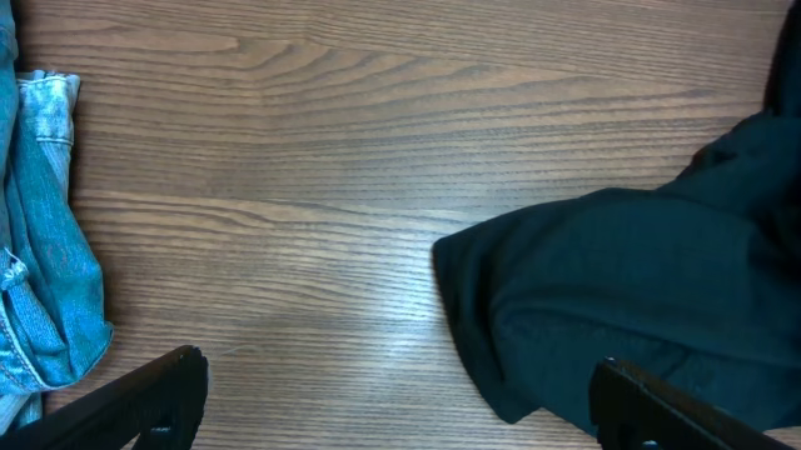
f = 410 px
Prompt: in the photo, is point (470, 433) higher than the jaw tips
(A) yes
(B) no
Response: B

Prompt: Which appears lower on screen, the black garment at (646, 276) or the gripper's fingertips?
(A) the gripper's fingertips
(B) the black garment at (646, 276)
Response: A

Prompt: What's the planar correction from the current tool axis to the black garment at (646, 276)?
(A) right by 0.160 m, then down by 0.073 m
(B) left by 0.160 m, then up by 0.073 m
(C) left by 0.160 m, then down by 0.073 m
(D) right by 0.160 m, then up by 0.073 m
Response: A

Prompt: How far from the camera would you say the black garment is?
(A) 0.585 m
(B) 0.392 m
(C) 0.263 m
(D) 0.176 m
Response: C

